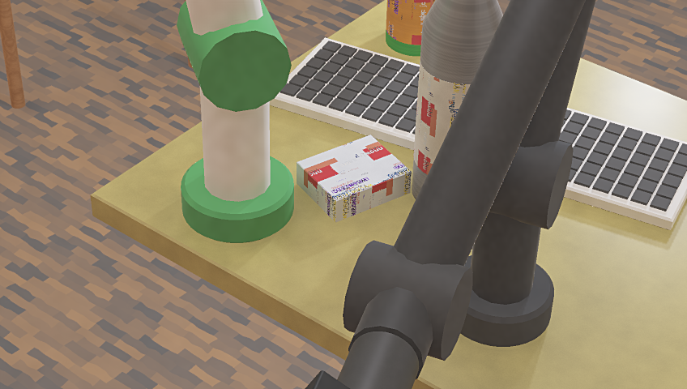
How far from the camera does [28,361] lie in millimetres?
2262

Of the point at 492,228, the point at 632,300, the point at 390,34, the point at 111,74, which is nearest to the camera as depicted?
the point at 492,228

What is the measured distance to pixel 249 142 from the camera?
123.9 cm

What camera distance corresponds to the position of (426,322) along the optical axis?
3.242ft

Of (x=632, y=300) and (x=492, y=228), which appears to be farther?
(x=632, y=300)

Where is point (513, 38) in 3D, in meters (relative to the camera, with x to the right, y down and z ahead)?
(0.130, -0.119, 1.062)

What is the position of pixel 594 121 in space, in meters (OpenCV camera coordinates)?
(0.256, -0.074, 1.420)

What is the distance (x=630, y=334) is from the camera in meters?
1.20

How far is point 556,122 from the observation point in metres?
1.10

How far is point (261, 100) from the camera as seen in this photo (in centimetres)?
119.9

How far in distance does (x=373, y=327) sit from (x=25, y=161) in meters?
1.83

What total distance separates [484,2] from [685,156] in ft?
1.01

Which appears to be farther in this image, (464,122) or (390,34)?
(390,34)

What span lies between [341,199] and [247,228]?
0.09 meters

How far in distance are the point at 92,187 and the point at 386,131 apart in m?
1.32

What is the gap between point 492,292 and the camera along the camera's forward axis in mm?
1171

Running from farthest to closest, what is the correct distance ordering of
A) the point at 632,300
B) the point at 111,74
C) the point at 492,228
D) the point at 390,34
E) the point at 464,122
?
the point at 111,74
the point at 390,34
the point at 632,300
the point at 492,228
the point at 464,122

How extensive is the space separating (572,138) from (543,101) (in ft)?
1.03

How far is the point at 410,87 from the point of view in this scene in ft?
4.79

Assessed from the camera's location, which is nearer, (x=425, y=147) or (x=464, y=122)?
(x=464, y=122)

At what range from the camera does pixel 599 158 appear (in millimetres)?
1371

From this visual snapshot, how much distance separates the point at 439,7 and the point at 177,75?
1.76 meters

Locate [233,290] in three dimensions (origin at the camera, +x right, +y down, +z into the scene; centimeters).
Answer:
(-10.0, 8.7, 126.5)
